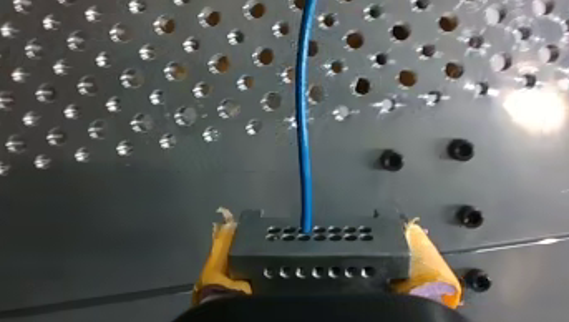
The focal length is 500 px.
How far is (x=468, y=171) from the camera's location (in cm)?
21.8

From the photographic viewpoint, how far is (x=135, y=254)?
0.24m

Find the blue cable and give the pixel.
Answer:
(306,110)

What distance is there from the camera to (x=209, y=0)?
22.0cm

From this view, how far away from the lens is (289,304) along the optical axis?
0.08 metres

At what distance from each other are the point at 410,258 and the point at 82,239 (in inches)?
7.08

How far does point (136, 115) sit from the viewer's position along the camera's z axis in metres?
0.23

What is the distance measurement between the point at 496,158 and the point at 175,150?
5.66 inches

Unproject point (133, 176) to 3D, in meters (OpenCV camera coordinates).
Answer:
(-0.069, 0.007, 0.233)

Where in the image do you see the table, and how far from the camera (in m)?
[82, 209], 0.238 m

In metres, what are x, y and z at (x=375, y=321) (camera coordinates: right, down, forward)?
(0.014, 0.025, 0.076)

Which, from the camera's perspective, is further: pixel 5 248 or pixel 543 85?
pixel 5 248

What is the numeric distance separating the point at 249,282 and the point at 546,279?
168 mm

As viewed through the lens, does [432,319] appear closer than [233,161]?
Yes

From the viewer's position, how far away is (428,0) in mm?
212

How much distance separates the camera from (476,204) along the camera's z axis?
21.9 centimetres

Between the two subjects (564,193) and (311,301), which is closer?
(311,301)

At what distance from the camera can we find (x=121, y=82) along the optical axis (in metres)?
0.23

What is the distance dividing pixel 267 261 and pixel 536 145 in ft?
0.51
